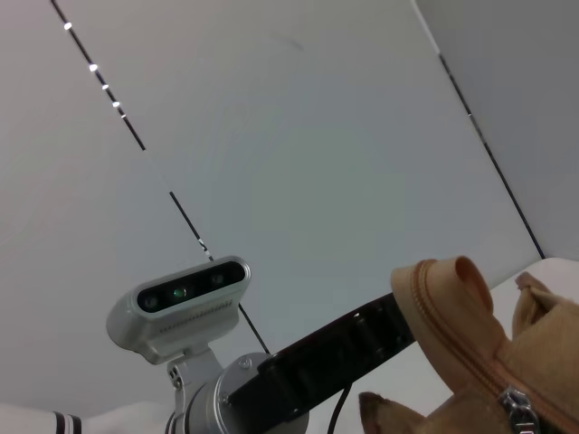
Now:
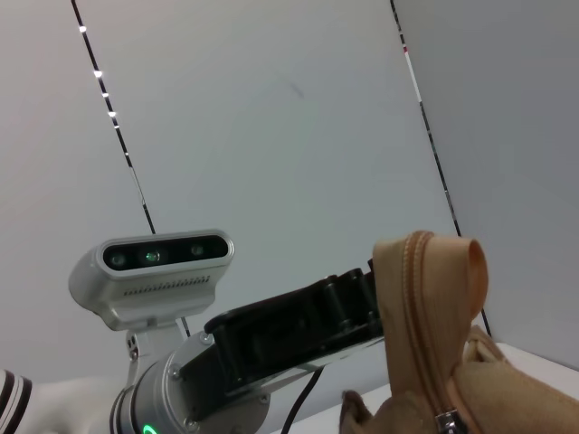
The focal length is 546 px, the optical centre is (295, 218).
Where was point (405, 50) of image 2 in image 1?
out of view
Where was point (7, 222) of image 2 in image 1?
[42, 235]
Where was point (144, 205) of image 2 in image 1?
[170, 192]
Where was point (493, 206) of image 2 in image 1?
[523, 122]
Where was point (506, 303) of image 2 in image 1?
[552, 219]
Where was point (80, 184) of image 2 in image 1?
[102, 185]
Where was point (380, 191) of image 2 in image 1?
[402, 129]
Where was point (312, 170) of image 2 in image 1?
[328, 122]
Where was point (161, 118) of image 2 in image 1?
[166, 102]
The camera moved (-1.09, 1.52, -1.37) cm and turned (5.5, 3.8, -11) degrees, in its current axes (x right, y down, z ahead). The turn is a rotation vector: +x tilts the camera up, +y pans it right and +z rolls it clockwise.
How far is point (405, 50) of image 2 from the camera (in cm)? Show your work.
Match in image 1: out of view, so can't triangulate
Estimated depth ≈ 82.1 cm
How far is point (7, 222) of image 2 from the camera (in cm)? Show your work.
Match in image 1: (42, 235)
Lens distortion: small
Without the rotation = (42, 235) rotated by (-5.5, -3.8, 11) degrees = (-8, 235)
Disparity in x = -8 − 7 = -15 px
Pixels from centre = -8 − 295 = -303 px
Depth = (focal length × move right − pixels from centre × move ahead) / disparity = (546 × (-1.09) − (-303) × (-1.37)) / (-15) = (-595.14 − 415.11) / (-15) = -1010.25 / (-15) = 67.3 cm
